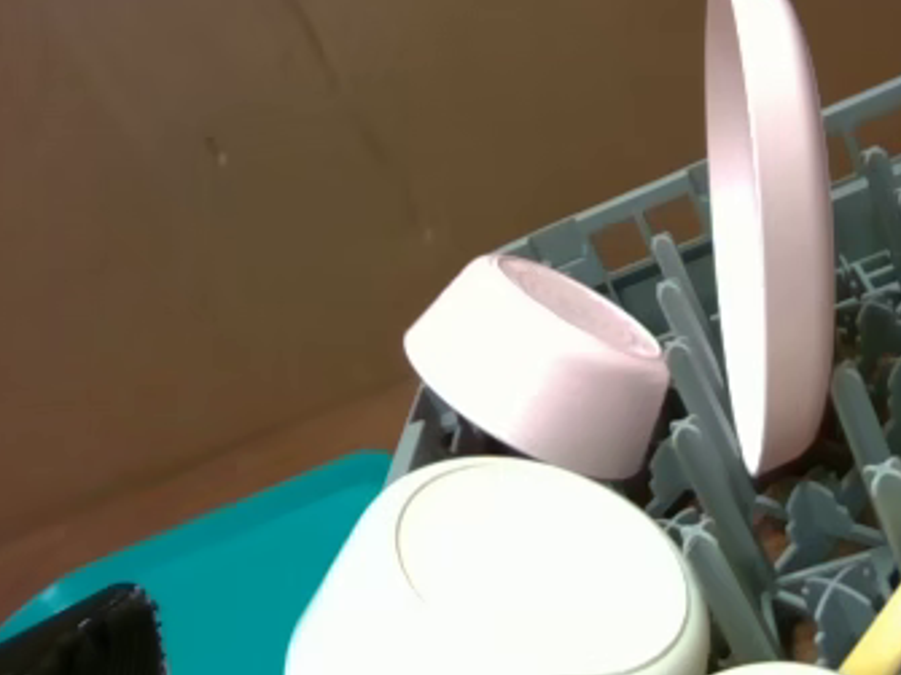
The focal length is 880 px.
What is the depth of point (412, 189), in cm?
60.9
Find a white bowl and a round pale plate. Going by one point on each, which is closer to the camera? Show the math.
White bowl: pixel (501, 633), depth ≈ 20.8 cm
Round pale plate: pixel (762, 100), depth ≈ 24.7 cm
Comparison: 20.8 < 24.7
Answer: white bowl
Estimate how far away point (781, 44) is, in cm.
25.6
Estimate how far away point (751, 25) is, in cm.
26.0
